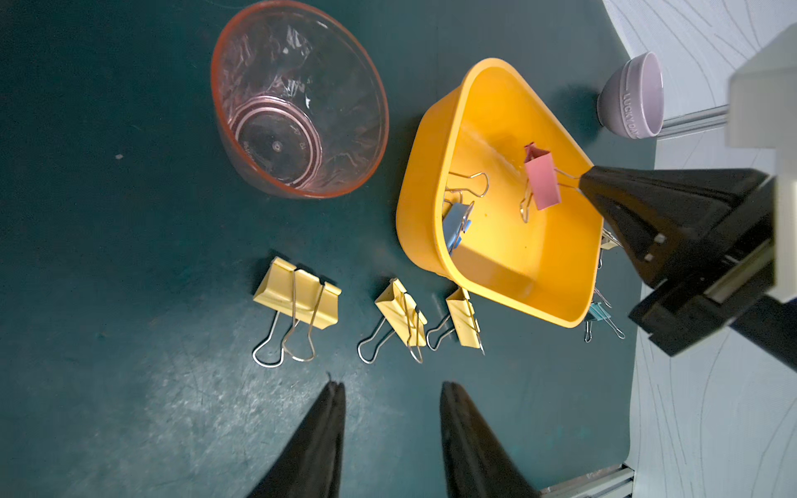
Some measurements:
Q1. Which way must you shift to be aligned with the pale yellow binder clip seen at x=292, y=291: left or right? Format: JSON
A1. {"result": "left"}

Q2. If the hand keeps moving straight where it points, how far until the fingertips are level with the pale yellow binder clip seen at x=292, y=291? (in centimeters) Round it. Format: JSON
A2. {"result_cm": 8}

